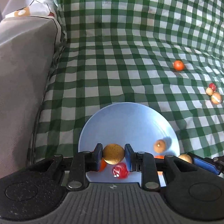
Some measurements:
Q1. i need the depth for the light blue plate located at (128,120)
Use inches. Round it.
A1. About 11 in

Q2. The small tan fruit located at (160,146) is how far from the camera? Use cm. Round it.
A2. About 23 cm

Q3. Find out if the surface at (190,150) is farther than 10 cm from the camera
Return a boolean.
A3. True

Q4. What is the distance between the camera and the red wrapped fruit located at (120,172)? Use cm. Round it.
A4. About 20 cm

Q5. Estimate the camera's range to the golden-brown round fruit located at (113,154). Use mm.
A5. About 132 mm

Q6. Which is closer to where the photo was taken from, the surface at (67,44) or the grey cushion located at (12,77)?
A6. The grey cushion located at (12,77)

